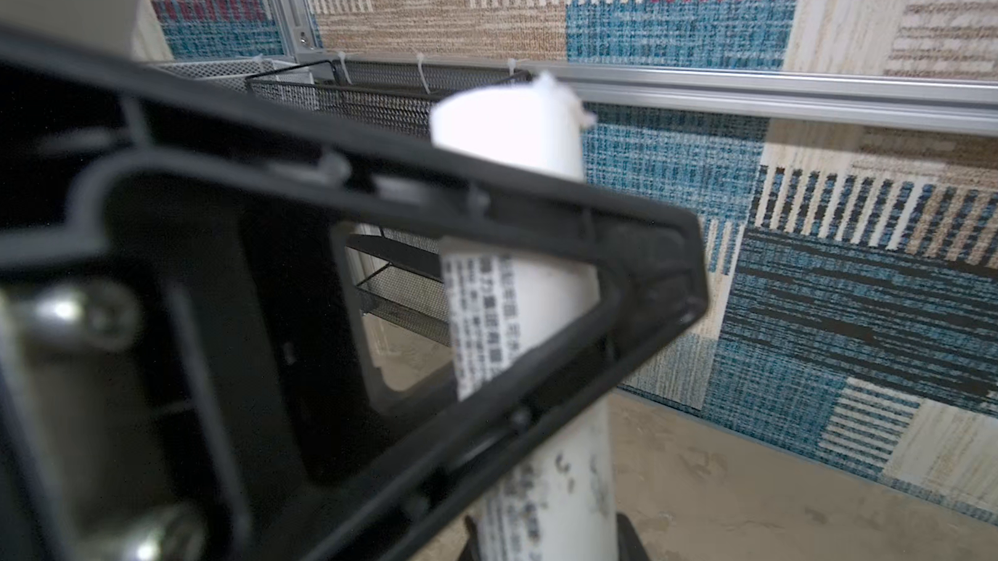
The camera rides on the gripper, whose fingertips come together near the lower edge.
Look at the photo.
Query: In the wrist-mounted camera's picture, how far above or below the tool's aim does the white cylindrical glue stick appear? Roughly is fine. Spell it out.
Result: up: six centimetres
